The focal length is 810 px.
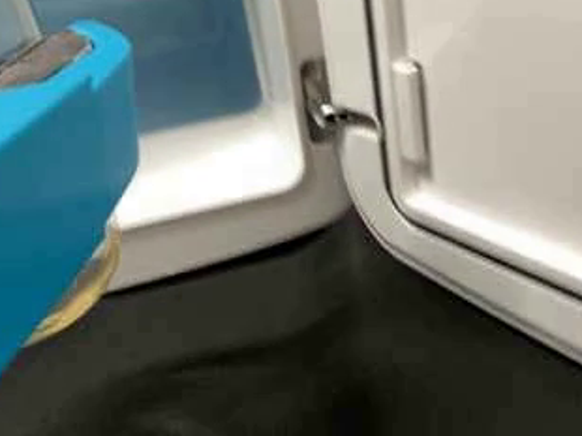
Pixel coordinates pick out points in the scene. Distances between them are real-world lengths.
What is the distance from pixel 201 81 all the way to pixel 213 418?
0.623 feet

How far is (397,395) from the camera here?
0.253 meters

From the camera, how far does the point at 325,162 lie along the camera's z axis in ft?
1.068

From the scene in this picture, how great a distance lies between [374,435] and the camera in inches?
9.50

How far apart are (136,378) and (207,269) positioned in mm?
64

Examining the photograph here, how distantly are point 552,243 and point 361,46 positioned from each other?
0.090m

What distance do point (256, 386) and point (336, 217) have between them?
0.307 feet

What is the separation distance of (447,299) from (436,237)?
0.89 inches

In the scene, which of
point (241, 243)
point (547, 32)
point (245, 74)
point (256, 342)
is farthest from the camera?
point (245, 74)

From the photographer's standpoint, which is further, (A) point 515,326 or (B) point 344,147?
(B) point 344,147

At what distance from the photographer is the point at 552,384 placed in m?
0.245

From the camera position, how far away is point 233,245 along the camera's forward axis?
0.334m

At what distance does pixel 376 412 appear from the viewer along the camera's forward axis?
0.249 meters

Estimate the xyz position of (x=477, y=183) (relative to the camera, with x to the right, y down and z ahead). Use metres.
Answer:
(0.060, -0.011, 0.261)

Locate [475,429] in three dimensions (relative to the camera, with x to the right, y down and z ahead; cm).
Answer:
(5.2, 6.0, 23.6)

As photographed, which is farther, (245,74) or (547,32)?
(245,74)

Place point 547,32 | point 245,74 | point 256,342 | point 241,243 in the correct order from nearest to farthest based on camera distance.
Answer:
point 547,32 → point 256,342 → point 241,243 → point 245,74

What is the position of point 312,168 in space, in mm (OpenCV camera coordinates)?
(9, -20, 325)

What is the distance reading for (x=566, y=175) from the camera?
22.9cm

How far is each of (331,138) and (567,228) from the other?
0.357ft

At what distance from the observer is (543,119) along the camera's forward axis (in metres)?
0.227

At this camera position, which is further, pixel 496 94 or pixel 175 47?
pixel 175 47

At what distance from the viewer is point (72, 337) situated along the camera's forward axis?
31.1 centimetres
